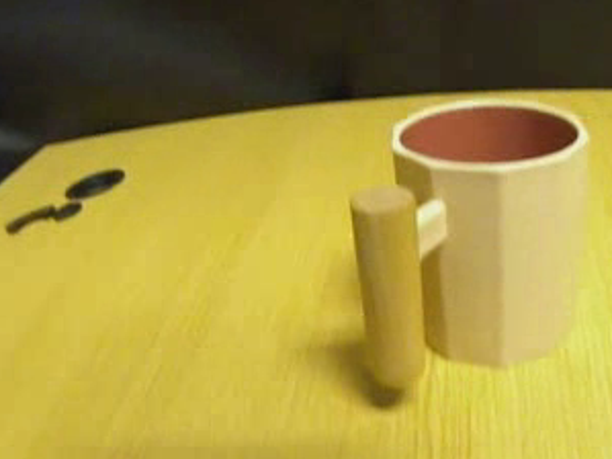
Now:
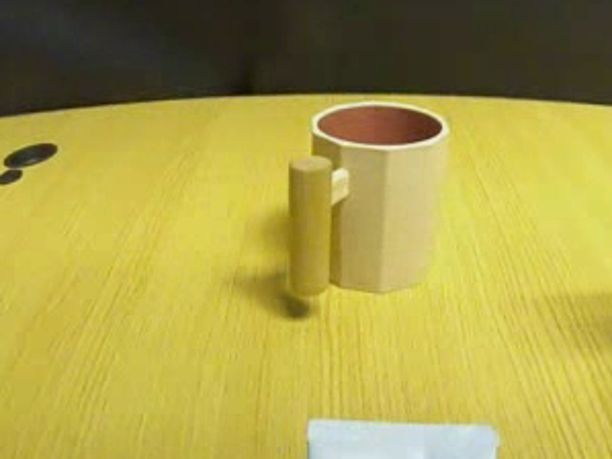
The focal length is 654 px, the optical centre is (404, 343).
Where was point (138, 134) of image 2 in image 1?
[226, 146]
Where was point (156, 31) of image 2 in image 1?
[241, 32]
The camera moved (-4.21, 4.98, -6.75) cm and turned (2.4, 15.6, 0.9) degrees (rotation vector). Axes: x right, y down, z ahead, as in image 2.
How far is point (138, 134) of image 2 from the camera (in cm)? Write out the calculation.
Match in image 1: (226, 146)
Lens distortion: too large to triangulate
Estimated depth ≈ 50.8 cm
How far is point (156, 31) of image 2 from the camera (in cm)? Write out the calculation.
Match in image 1: (241, 32)
Lens distortion: too large to triangulate
Estimated depth ≈ 51.7 cm
